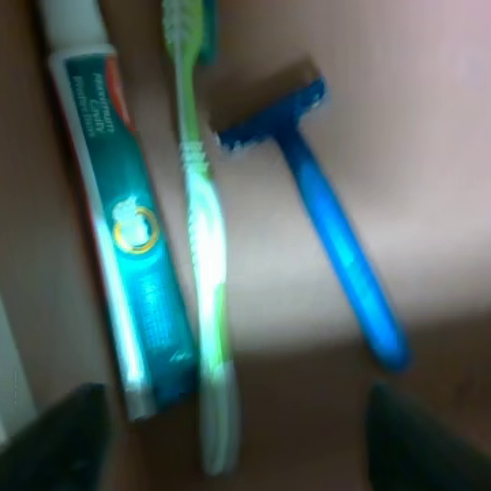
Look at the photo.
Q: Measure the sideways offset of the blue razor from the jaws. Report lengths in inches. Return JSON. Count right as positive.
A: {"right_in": 0.7}
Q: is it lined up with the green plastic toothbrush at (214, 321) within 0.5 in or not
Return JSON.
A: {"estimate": false}
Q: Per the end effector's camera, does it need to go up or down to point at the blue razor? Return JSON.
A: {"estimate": "up"}
